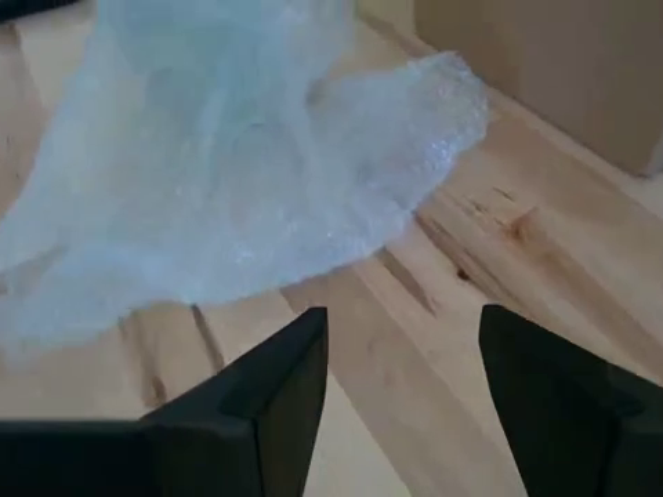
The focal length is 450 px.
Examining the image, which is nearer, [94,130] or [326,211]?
[326,211]

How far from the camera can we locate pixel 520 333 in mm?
84

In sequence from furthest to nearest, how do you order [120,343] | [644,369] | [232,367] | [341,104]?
[341,104]
[120,343]
[644,369]
[232,367]

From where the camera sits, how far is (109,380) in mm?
244

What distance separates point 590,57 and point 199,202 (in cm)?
27.8

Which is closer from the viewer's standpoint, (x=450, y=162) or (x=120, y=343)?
(x=120, y=343)

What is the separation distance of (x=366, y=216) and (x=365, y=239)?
19mm

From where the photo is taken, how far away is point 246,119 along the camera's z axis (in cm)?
36.6

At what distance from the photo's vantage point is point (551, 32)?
0.29m

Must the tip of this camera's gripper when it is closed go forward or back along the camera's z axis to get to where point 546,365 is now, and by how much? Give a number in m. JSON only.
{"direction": "back", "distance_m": 0.035}

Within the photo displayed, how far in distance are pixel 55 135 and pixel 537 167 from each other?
15.00 inches

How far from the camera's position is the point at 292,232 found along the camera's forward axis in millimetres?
293

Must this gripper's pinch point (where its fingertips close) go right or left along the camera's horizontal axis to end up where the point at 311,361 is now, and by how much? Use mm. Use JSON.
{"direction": "left", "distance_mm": 23}

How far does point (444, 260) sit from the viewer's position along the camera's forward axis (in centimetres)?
26.7

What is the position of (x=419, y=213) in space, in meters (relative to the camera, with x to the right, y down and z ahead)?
(0.058, -0.023, 0.291)

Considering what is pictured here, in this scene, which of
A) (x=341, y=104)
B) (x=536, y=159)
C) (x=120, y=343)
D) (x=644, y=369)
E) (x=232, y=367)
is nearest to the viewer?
(x=232, y=367)

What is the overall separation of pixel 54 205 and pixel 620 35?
39.0 centimetres

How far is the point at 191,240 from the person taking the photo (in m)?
0.30

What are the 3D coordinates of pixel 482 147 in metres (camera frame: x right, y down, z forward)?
(0.113, -0.075, 0.324)

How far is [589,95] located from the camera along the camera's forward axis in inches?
11.41

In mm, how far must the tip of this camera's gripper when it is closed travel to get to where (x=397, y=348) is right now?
133

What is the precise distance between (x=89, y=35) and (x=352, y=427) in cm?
49.2

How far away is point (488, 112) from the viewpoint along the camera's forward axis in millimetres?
348

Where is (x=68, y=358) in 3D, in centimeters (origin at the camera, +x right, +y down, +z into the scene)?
(-14.3, 6.0, 25.5)

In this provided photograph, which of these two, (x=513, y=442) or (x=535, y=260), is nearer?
(x=513, y=442)

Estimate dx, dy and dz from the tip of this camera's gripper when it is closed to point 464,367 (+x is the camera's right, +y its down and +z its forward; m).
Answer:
(0.049, 0.043, 0.117)

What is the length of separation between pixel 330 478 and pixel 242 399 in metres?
0.16
